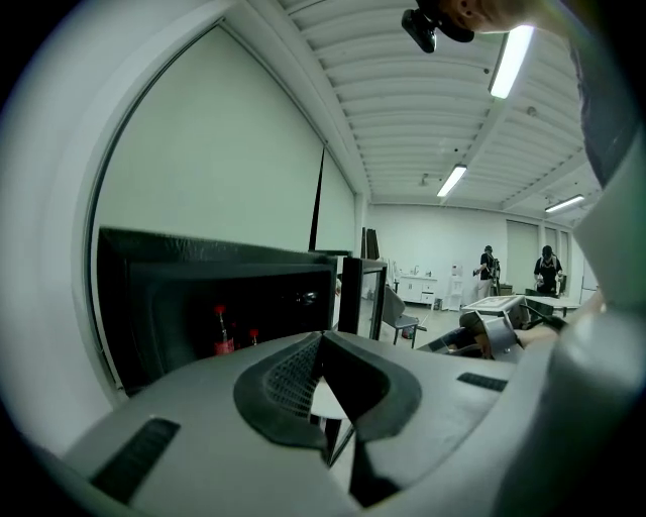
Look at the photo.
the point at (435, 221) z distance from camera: 11 ft
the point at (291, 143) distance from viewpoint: 4 ft
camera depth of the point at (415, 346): 5 ft
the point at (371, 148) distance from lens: 7 ft
